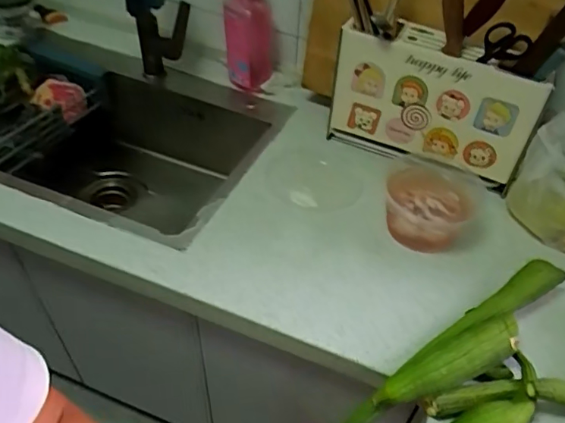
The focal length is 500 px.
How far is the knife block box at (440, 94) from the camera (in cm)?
90.5
